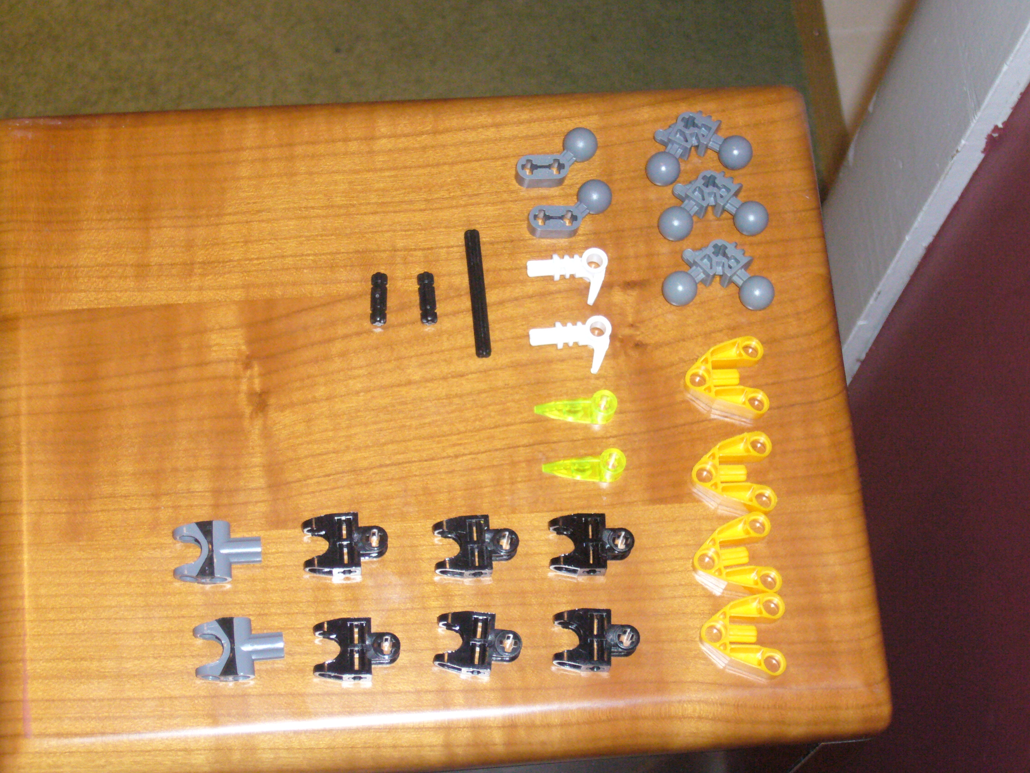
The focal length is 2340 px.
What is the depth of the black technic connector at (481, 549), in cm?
64.7
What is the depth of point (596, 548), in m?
0.654
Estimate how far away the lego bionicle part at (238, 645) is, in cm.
63.5
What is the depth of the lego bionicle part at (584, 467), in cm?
65.7
